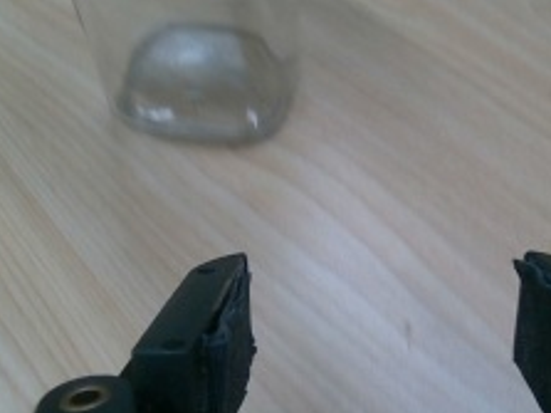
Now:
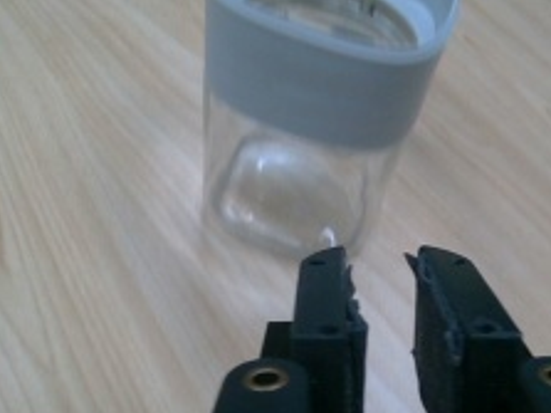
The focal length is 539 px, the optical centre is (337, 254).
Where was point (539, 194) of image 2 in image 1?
[474, 53]
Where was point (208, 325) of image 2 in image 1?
[121, 233]
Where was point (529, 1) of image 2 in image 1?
out of view
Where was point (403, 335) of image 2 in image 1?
[335, 212]
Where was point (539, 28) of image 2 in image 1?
out of view
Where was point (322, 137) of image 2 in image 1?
out of view
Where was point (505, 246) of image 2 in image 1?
[440, 109]
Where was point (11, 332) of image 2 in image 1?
out of view
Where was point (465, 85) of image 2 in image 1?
out of view
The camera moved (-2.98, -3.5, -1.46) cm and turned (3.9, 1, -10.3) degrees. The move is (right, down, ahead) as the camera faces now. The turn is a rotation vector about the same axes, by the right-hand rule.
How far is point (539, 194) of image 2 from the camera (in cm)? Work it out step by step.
Same point in image 1: (474, 53)
Lens distortion: small
With the camera's turn undone = (474, 53) rotated by (-3.9, -1, 10.3) degrees = (491, 120)
Parallax in y = 120 - 194 = -74 px
Pixels from centre = 120 - 254 = -134 px
Depth = (focal length * move down - pixels from centre * move ahead) / parallax = (539 * (-3.5) - (-134) * (-1.46)) / (-74) = (-1886.5 - 195.64) / (-74) = -2082.14 / (-74) = 28.1 cm
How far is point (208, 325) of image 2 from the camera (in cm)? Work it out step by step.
Same point in image 1: (121, 233)
Lens distortion: small
With the camera's turn undone = (121, 233) rotated by (-3.9, -1, 10.3) degrees = (115, 230)
Parallax in y = 230 - 325 = -95 px
Pixels from centre = 230 - 254 = -24 px
Depth = (focal length * move down - pixels from centre * move ahead) / parallax = (539 * (-3.5) - (-24) * (-1.46)) / (-95) = (-1886.5 - 35.04) / (-95) = -1921.54 / (-95) = 20.2 cm
